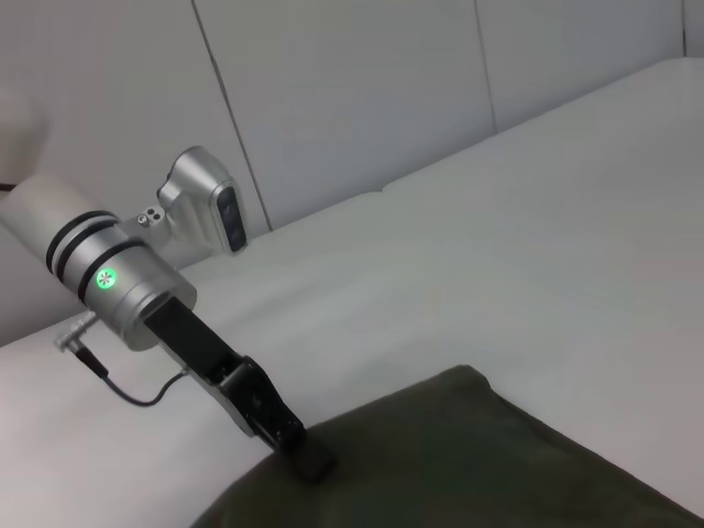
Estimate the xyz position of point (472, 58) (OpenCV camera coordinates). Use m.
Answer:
(0.164, -0.298, 0.966)

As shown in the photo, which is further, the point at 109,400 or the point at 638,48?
the point at 638,48

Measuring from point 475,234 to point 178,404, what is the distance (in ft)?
1.125

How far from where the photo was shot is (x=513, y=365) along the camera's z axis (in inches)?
18.73

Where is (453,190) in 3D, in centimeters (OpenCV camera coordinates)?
(12.1, -9.5, 84.5)

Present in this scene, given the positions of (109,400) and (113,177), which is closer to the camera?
(109,400)

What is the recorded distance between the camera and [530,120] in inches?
40.08

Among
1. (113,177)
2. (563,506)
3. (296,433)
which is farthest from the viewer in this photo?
(113,177)

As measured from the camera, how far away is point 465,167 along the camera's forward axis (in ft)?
2.993

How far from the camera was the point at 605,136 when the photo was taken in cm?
86.2

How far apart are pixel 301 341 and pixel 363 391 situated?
0.395 feet

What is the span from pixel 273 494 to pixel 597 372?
0.740 feet

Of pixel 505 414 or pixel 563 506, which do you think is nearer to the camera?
pixel 563 506

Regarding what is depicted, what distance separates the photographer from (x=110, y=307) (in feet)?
1.390

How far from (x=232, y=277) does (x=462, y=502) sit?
0.481m

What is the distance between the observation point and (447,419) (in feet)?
1.449

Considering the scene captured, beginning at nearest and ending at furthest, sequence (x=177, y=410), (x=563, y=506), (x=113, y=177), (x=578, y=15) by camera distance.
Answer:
(x=563, y=506) → (x=177, y=410) → (x=113, y=177) → (x=578, y=15)

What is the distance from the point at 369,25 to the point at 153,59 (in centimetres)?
28.3

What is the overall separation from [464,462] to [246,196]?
0.577m

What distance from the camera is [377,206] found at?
0.872m

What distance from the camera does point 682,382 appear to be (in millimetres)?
416

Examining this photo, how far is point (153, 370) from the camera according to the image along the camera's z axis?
63.7cm

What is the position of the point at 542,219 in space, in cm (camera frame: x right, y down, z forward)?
(19.0, -4.8, 69.0)
